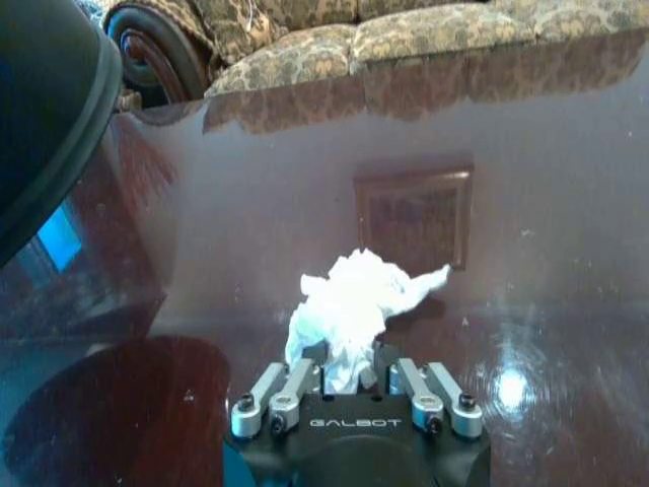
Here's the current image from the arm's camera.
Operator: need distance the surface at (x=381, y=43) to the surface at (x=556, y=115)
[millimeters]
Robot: 712 millimeters
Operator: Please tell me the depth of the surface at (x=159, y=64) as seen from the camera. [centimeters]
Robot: 114.1 centimeters
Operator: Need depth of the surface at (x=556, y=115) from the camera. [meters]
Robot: 0.442 meters
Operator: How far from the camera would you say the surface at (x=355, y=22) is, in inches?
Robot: 58.0 inches
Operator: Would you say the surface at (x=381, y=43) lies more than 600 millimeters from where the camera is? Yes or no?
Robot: yes
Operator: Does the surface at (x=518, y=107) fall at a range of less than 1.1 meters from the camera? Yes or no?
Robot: yes
